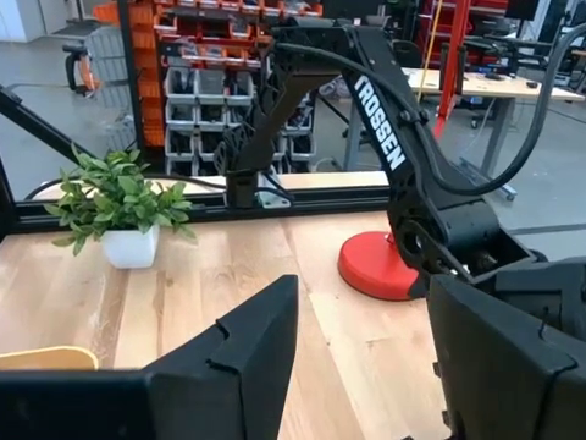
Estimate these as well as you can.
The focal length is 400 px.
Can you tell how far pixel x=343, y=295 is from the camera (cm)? 54.2 cm
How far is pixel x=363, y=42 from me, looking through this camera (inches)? 13.5 in
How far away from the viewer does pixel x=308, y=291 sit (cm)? 54.4 cm
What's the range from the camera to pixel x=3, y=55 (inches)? 182.8 in
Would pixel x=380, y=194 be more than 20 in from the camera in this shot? yes
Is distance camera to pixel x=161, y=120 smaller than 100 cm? no
